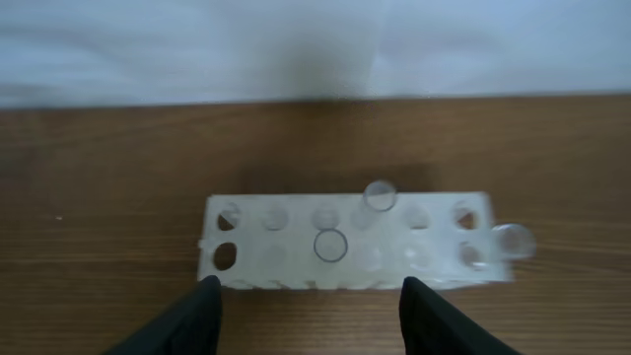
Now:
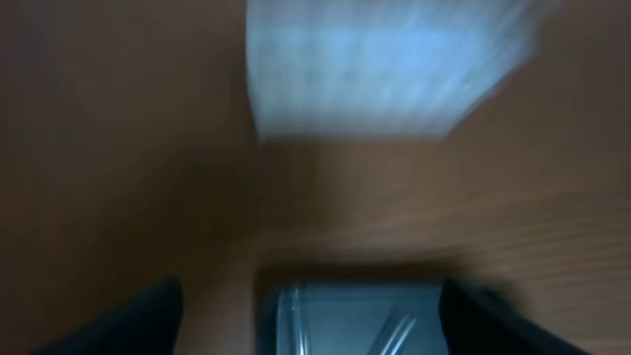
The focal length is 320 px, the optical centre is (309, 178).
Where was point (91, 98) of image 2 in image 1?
[65, 229]
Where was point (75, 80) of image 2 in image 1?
[53, 210]
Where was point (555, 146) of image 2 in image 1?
[591, 293]
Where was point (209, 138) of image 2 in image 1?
[179, 278]
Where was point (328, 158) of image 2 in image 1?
[308, 305]
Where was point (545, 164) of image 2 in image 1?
[579, 317]
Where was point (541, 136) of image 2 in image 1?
[571, 279]
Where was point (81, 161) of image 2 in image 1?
[45, 303]
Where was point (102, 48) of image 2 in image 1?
[83, 175]
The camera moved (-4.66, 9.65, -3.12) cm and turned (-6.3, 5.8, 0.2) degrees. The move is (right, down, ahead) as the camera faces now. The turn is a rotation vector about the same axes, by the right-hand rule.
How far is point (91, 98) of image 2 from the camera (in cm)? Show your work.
Same point in image 1: (65, 229)
Lens distortion: small
Corrected for the turn = (65, 229) rotated by (6.3, -5.8, -0.2) degrees = (13, 197)
Parallax in y = 197 - 98 = 99 px
Pixels from centre = 197 - 178 = 19 px
Depth = (focal length * move down - pixels from centre * move ahead) / parallax = (320 * 9.65 - 19 * (-3.12)) / 99 = (3088 - (-59.28)) / 99 = 3147.28 / 99 = 31.8 cm
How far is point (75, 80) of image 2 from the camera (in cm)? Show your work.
Same point in image 1: (53, 210)
Lens distortion: small
Corrected for the turn = (53, 210) rotated by (6.3, -5.8, -0.2) degrees = (-3, 177)
Parallax in y = 177 - 80 = 97 px
Pixels from centre = 177 - 178 = -1 px
Depth = (focal length * move down - pixels from centre * move ahead) / parallax = (320 * 9.65 - (-1) * (-3.12)) / 97 = (3088 - 3.12) / 97 = 3084.88 / 97 = 31.8 cm
